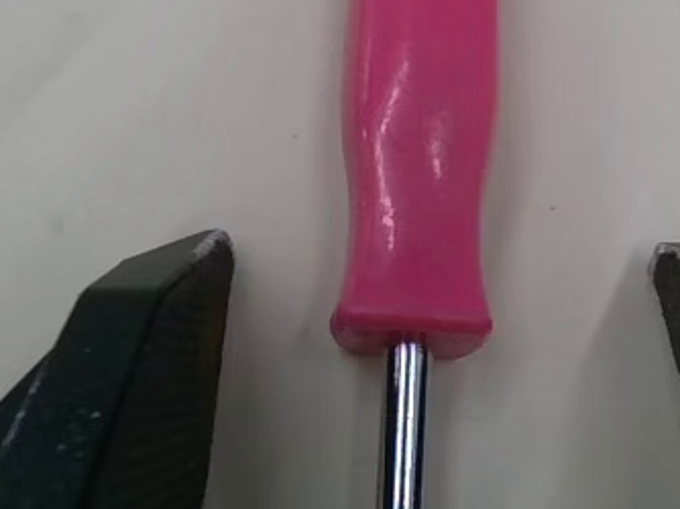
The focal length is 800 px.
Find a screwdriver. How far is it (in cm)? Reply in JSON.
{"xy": [422, 19], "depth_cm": 10.1}
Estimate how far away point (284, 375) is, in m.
0.10
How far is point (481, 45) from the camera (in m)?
0.10
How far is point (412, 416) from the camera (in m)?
0.09
